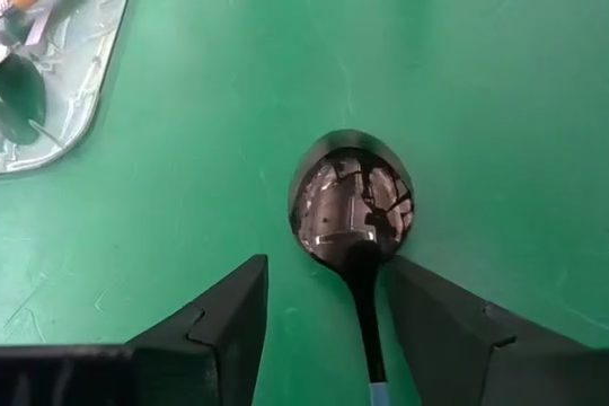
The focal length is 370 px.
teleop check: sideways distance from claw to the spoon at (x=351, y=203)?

0.2 inches right

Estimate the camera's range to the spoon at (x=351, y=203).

around 4.0 inches

